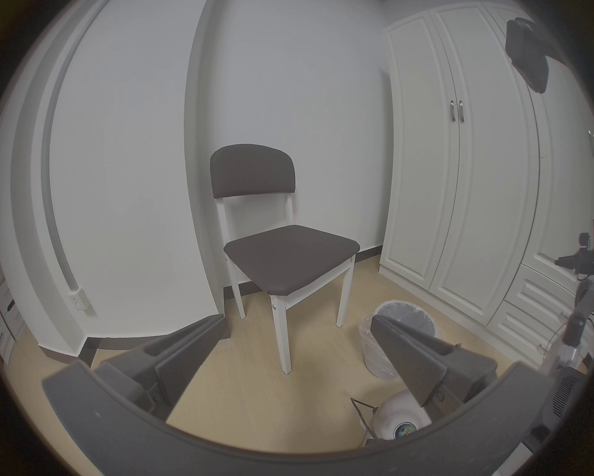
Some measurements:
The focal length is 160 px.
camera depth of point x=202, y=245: 55 centimeters
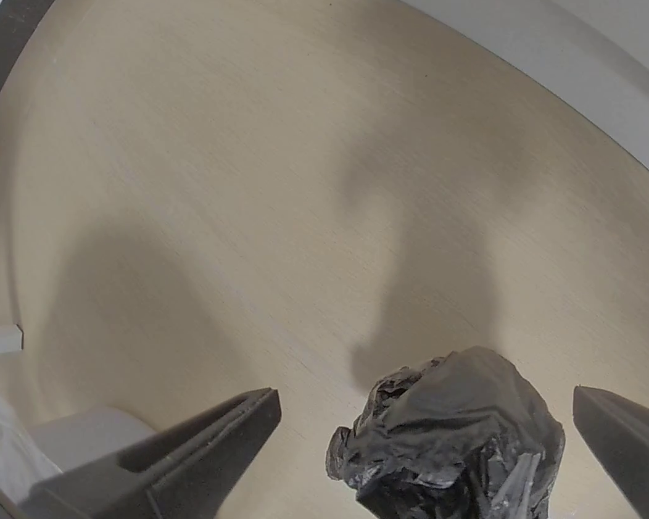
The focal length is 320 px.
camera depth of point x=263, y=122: 25 centimeters
